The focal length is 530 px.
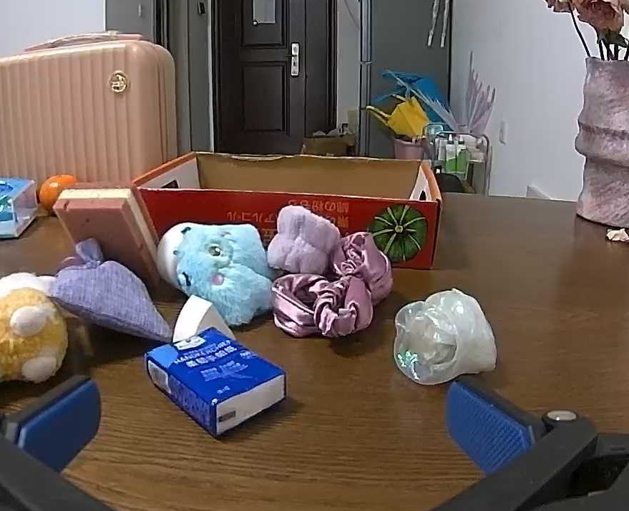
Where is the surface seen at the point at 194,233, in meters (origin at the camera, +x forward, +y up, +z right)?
(0.409, 0.017, -0.093)

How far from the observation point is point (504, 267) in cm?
53.2

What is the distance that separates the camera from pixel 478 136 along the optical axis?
2.346 metres

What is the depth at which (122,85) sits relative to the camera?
2.247 ft

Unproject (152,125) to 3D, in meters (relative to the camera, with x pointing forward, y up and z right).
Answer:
(0.728, 0.188, -0.232)

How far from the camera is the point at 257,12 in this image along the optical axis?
457.7cm

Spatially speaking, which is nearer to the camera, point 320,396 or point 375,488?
point 375,488

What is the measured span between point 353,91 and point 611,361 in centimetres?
472.8

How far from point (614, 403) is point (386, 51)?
3.034 metres

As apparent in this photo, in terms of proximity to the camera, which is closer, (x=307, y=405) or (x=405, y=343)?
(x=307, y=405)

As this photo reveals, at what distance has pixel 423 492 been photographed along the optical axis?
0.797 ft

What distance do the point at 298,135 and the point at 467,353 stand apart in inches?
189.75

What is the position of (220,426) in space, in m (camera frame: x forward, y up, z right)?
(0.275, -0.093, -0.050)

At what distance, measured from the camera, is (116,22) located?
274.6 cm

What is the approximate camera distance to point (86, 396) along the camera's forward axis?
0.382 ft

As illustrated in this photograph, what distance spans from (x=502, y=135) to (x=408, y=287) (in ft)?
5.643

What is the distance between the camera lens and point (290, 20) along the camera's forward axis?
459.1 centimetres

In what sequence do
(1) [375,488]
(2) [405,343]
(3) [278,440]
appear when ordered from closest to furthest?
(1) [375,488]
(3) [278,440]
(2) [405,343]

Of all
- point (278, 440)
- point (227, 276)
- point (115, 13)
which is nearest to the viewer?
point (278, 440)

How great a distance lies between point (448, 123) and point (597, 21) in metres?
1.977

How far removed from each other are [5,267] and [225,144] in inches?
184.42

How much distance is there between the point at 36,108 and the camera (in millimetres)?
696
